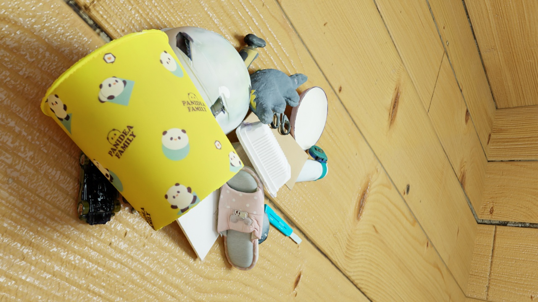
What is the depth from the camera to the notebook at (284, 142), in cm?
101.3
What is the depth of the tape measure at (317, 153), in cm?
114.7
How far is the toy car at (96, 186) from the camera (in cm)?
69.8
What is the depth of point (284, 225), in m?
1.079
